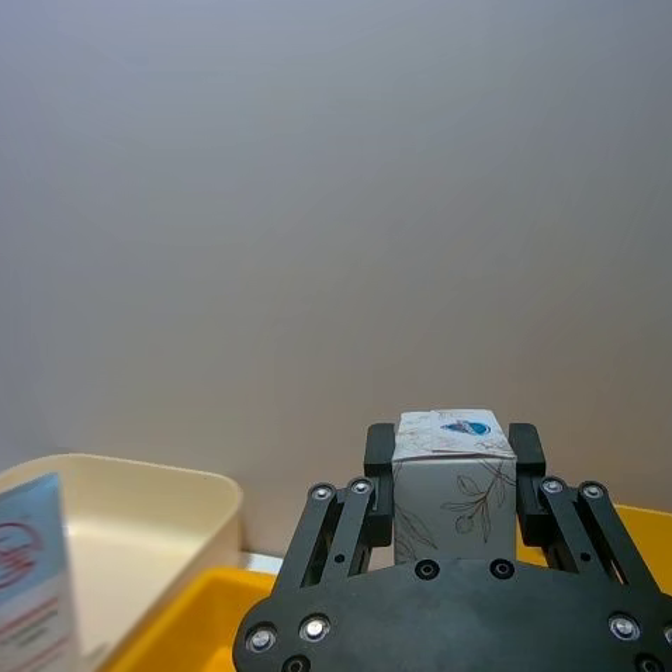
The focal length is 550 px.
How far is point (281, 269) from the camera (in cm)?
45.8
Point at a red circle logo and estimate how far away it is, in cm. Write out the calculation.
Pixel: (3, 553)
Opposite edges: (5, 523), (5, 586)
Apparent span = 586 - 523 = 63 px
Actual span: about 3.8 cm
Depth = focal length * actual span / apparent span = 550 * 3.8 / 63 = 33.2 cm
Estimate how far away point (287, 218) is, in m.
0.444
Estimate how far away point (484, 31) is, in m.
0.372
